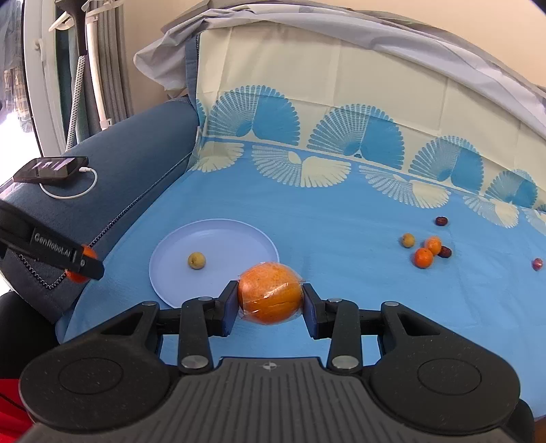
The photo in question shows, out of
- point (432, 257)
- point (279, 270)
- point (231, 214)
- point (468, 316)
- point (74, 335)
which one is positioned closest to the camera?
point (279, 270)

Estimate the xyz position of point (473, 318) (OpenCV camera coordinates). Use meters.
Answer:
(0.335, 0.149, 0.304)

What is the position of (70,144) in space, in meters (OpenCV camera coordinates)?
(-0.656, -0.277, 0.611)

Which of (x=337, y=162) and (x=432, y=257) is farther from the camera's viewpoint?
(x=337, y=162)

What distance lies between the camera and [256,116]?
664 millimetres

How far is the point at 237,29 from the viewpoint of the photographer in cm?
55.4

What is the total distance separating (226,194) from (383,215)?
1.156 feet

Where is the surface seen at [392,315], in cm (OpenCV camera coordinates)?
(4.4, 3.1, 8.1)

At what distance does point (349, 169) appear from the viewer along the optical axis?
2.156ft

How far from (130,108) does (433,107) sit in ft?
3.847

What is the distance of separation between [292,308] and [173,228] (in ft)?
1.280

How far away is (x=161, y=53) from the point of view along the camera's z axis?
0.598 metres

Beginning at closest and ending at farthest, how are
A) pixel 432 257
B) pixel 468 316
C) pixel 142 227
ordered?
pixel 468 316, pixel 432 257, pixel 142 227

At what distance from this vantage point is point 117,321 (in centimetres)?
7.3

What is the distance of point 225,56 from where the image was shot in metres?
0.599

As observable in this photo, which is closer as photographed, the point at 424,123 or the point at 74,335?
the point at 74,335

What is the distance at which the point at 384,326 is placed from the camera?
8.1 centimetres

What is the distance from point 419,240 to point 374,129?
1.113 ft

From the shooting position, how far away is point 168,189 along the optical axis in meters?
0.553

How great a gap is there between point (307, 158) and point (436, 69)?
1.531 feet

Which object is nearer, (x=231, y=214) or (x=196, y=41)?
(x=231, y=214)

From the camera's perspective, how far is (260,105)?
64.8 cm

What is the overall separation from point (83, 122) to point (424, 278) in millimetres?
1115
